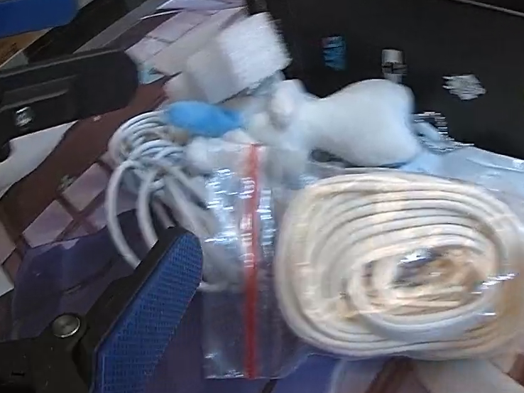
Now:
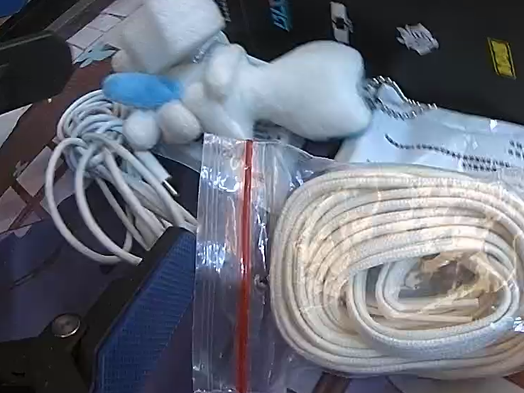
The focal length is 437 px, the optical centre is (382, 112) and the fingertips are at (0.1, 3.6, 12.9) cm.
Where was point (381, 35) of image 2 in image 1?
[427, 81]
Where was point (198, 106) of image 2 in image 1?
[262, 134]
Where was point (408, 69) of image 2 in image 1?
[449, 110]
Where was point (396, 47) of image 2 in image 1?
[440, 91]
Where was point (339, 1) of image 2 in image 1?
[394, 48]
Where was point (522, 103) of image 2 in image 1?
out of view
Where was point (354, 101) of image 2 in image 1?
[405, 135]
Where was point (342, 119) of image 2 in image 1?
[394, 150]
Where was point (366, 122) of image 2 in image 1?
[414, 153]
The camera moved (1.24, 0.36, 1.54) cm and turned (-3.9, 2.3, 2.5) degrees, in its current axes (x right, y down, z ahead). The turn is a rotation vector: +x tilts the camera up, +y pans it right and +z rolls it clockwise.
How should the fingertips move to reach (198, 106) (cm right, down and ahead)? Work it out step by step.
Match in image 1: (262, 134)
Lens distortion: too large to triangulate
Depth ≈ 14.3 cm
Right of the camera ≈ -6.4 cm
Down from the camera ≈ -0.2 cm
Offset = (right, down, depth) - fingertips = (-6.4, -0.2, 14.3) - (0.1, 3.6, 12.9) = (-6.5, -3.8, 1.4) cm
Between the fingers? no
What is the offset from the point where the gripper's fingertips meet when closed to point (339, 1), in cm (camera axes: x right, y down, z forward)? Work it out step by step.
Match in image 1: (394, 48)
Lens distortion: small
Without the rotation = (394, 48) rotated by (3.9, -2.3, -2.5) degrees = (373, 17)
Shift in x = 373 - 339 = 34 px
Pixels from centre = 373 - 382 = -9 px
Depth = (focal length * move right - pixels from centre * move ahead) / shift = (437 * 1.24 - (-9) * 1.54) / 34 = (541.88 - (-13.86)) / 34 = 555.74 / 34 = 16.3 cm
Right of the camera = (x - centre x) * depth / focal length = (339 - 382) * 16.3 / 437 = -1.6 cm
Down from the camera = (y - centre y) * depth / focal length = (1 - 112) * 16.3 / 437 = -4.1 cm
Offset = (right, down, depth) - fingertips = (-1.6, -4.1, 16.3) - (0.1, 3.6, 12.9) = (-1.7, -7.7, 3.4) cm
Between the fingers? no
